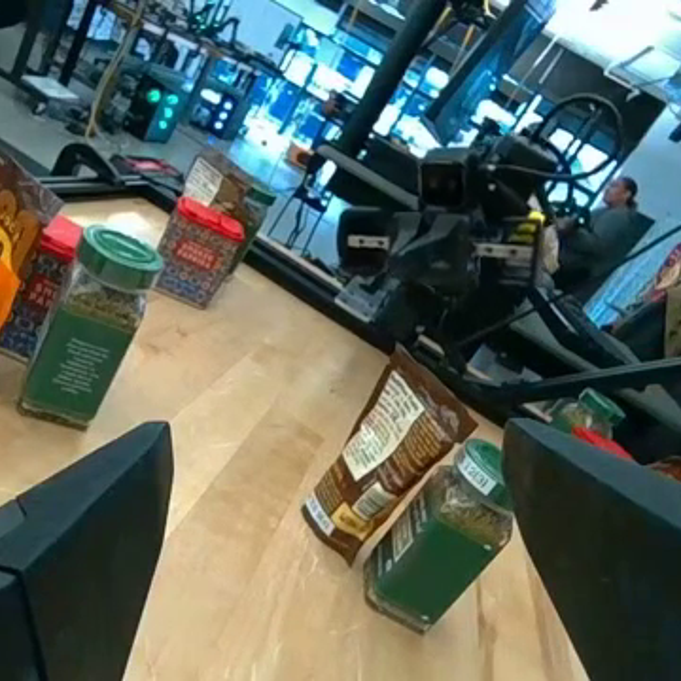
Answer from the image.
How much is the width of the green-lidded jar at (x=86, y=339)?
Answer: The green-lidded jar at (x=86, y=339) is roughly 4.1 centimeters across.
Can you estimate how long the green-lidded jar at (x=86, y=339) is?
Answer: The estimated length of the green-lidded jar at (x=86, y=339) is 10.9 centimeters.
